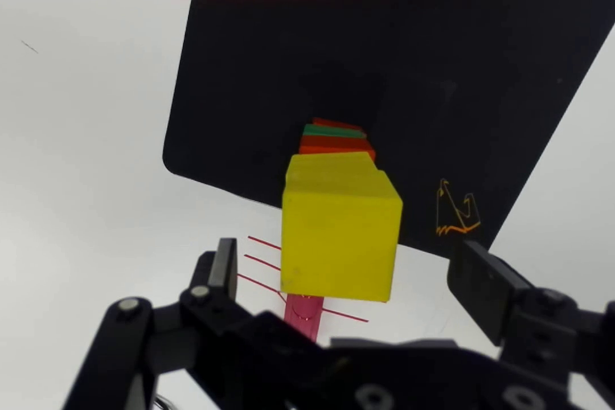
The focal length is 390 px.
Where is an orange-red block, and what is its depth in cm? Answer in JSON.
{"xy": [318, 144], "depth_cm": 26.7}
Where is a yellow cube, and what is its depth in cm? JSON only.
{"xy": [343, 203], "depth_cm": 16.2}
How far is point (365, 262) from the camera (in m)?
0.169
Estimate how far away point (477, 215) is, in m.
0.412
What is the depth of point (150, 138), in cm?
43.1
